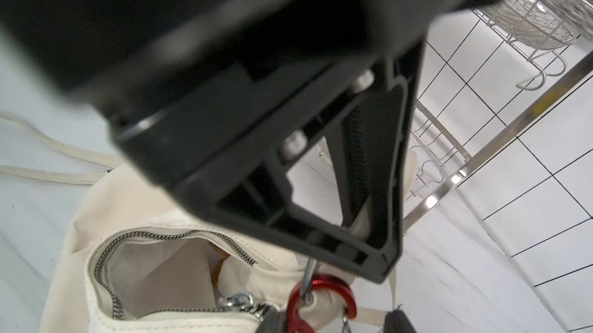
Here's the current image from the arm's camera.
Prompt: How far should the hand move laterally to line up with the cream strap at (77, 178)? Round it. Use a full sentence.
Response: Centering the tool tip on the cream strap at (77, 178) calls for a sideways translation of 11 in to the left.

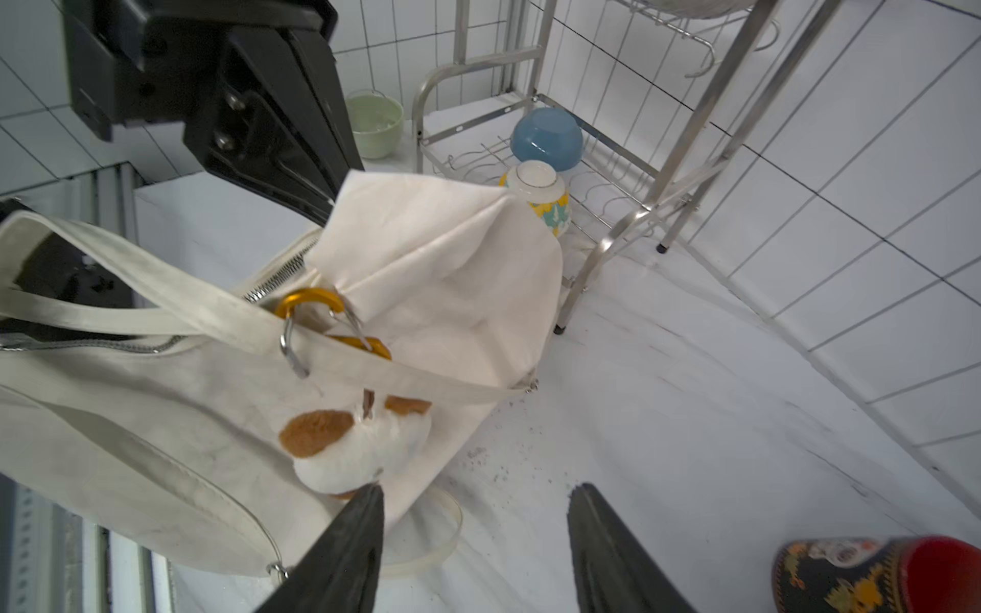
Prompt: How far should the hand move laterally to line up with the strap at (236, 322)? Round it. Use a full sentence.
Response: Centering the tool tip on the strap at (236, 322) calls for a sideways translation of 3 in to the left.

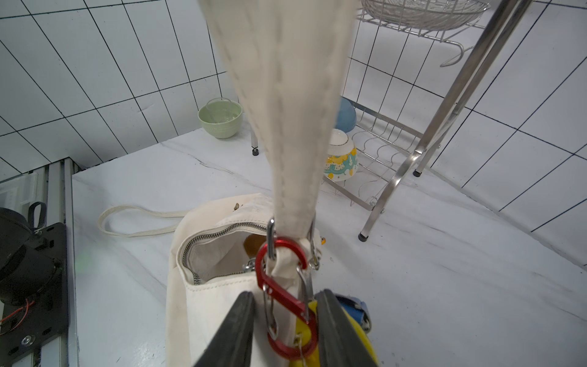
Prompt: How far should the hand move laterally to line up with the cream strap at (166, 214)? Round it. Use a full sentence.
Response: Centering the tool tip on the cream strap at (166, 214) calls for a sideways translation of 9 in to the left.

